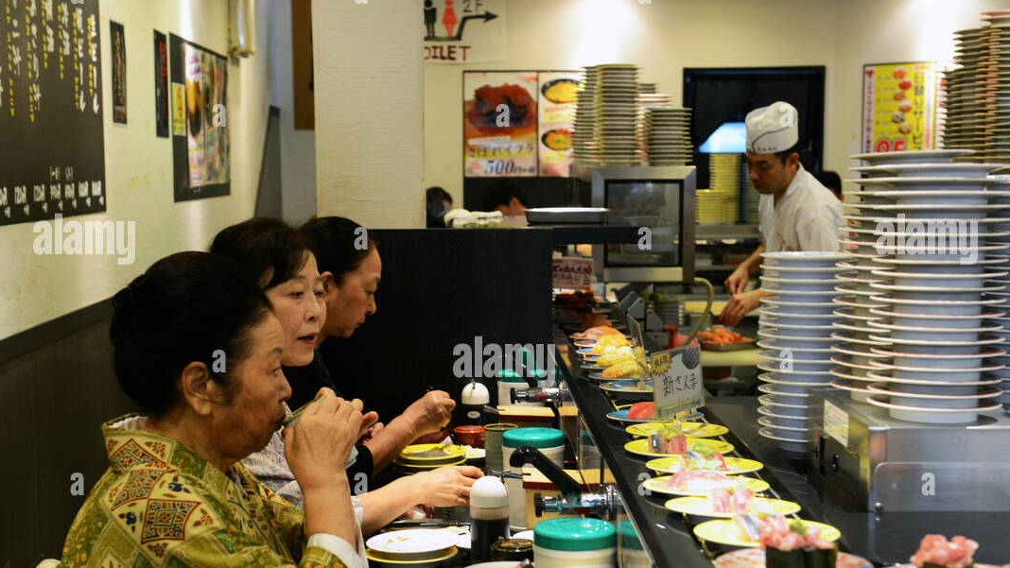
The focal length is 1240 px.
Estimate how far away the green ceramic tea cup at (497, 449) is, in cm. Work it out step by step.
Opposite edges: (500, 423), (499, 475)
True span ≈ 14.1 cm
Span in the image = √((500 − 499)² + (475 − 423)²) = 52 px
Depth = focal length × true span / span in the image = 1240 × 14.1 / 52 = 336.2 cm
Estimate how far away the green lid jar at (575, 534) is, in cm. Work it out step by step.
Opposite edges: (534, 534), (616, 534)
True span ≈ 14.7 cm
Span in the image = 616 − 534 = 82 px
Depth = focal length × true span / span in the image = 1240 × 14.7 / 82 = 222.3 cm
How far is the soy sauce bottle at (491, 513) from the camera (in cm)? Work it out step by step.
Opposite edges: (488, 475), (488, 561)
True span ≈ 18.5 cm
Span in the image = 561 − 475 = 86 px
Depth = focal length × true span / span in the image = 1240 × 18.5 / 86 = 266.7 cm
